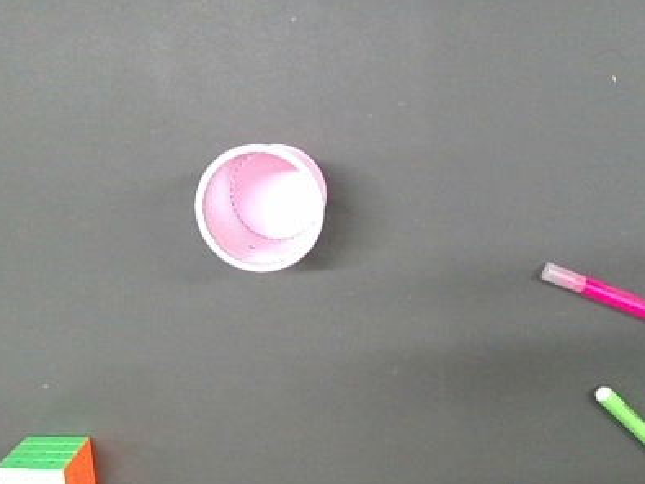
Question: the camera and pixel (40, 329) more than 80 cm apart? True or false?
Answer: False

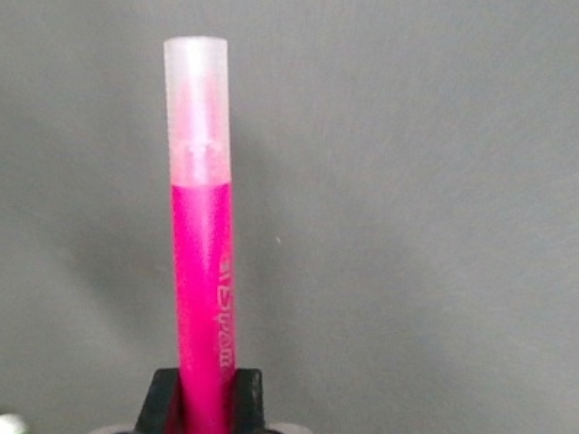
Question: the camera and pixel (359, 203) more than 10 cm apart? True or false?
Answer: True

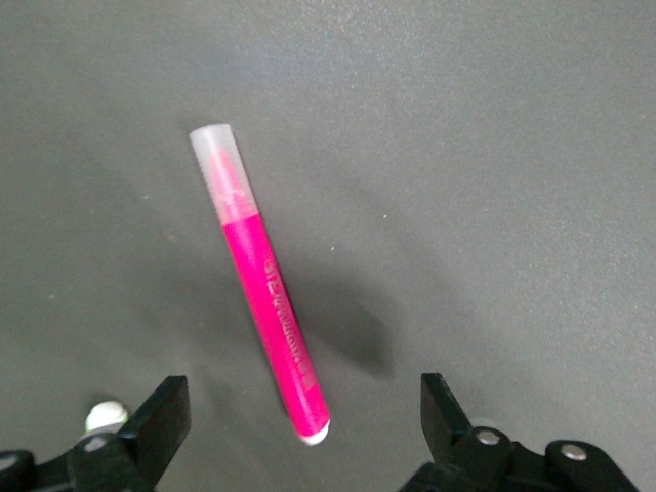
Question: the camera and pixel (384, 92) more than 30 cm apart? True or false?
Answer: False

